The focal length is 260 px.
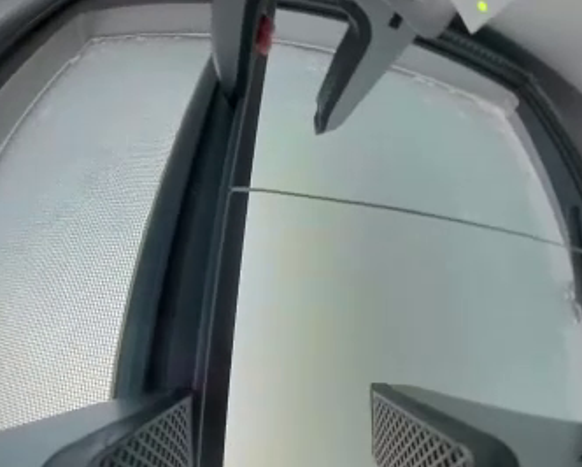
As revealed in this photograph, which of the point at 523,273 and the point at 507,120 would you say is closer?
the point at 523,273

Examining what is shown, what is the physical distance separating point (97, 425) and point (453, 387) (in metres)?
0.238

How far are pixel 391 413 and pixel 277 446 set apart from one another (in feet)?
0.312

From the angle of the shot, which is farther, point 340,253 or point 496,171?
point 496,171

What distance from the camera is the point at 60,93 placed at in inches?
10.19

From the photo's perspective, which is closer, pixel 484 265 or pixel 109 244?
pixel 109 244

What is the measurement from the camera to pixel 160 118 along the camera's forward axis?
0.841ft

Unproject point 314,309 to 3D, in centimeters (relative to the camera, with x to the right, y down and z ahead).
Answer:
(1.8, 5.6, 18.8)

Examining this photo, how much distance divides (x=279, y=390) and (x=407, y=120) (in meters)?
0.355

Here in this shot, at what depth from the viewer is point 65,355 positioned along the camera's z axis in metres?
0.136

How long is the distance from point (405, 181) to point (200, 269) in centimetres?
23.9

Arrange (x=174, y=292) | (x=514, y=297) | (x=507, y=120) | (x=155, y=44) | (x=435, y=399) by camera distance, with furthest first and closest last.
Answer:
1. (x=507, y=120)
2. (x=155, y=44)
3. (x=514, y=297)
4. (x=174, y=292)
5. (x=435, y=399)

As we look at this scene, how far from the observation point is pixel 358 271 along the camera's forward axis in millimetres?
211

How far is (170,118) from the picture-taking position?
25.8cm

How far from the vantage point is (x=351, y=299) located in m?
0.198

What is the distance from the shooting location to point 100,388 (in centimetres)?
13.2

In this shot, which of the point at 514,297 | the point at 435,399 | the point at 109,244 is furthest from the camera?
the point at 514,297

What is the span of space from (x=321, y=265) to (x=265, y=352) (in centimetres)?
7.9

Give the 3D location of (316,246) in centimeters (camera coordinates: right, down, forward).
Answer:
(2.1, 1.0, 21.4)

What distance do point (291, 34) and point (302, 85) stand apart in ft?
0.407

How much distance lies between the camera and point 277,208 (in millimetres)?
226

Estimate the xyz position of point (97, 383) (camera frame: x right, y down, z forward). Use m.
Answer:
(-0.128, 0.096, 0.133)

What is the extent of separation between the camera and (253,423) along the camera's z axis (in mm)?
142
